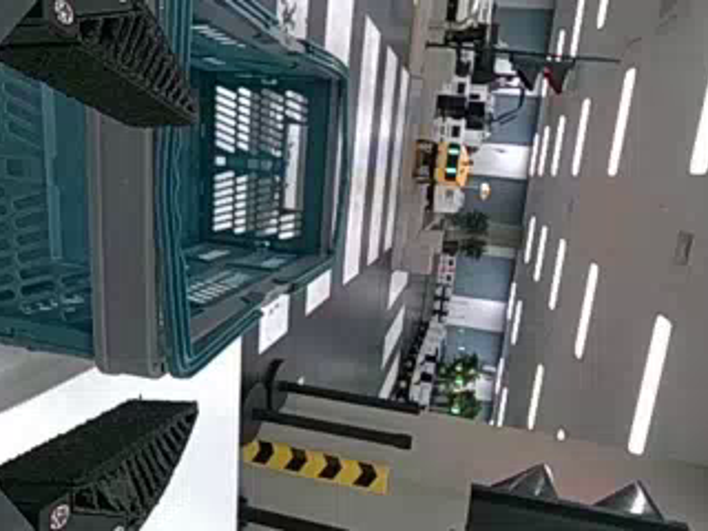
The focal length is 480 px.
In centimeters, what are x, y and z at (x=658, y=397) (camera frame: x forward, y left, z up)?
(368.3, -242.1, -104.9)

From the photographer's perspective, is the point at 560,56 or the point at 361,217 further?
the point at 560,56

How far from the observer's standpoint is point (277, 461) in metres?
2.544

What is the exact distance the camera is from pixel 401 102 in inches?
222.57

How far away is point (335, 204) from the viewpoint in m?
0.547

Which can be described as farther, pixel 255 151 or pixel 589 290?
pixel 589 290

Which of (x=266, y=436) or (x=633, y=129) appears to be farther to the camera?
(x=633, y=129)

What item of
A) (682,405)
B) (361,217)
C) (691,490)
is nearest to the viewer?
(691,490)

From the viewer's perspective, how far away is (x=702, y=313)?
10.503 feet

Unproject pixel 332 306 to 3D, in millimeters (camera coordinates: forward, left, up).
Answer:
(4026, 169, -341)

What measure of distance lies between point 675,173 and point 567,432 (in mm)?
3688

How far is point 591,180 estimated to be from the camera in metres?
6.815

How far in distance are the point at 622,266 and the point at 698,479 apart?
285.9 cm

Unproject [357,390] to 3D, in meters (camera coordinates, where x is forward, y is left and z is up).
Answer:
(5.526, -0.046, -1.438)

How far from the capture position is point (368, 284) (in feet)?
17.503

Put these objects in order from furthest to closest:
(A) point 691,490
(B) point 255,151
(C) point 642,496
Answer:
(A) point 691,490
(C) point 642,496
(B) point 255,151

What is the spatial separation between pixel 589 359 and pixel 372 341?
2633mm

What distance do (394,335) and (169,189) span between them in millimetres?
7886

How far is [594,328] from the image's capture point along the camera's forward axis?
18.718 ft

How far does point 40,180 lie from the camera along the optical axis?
0.827ft

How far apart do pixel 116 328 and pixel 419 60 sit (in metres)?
6.381

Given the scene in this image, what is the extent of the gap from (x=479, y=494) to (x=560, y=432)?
5.547 metres

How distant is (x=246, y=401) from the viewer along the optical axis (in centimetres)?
250.9
